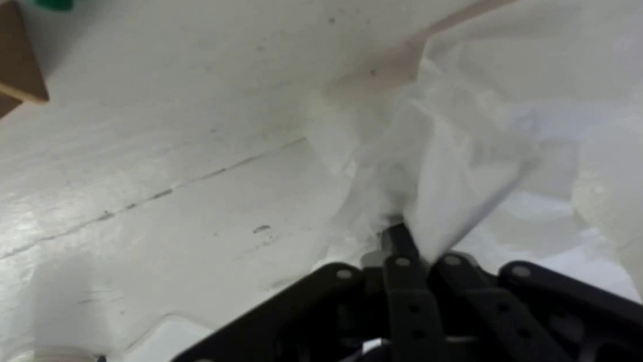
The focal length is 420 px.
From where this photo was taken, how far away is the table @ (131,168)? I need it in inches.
5.4

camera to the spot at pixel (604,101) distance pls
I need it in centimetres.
15.3

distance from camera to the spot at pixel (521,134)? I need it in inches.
5.9

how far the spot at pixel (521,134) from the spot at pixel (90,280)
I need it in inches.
6.6

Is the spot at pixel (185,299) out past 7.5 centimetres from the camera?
yep

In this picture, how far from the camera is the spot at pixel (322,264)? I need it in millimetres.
177

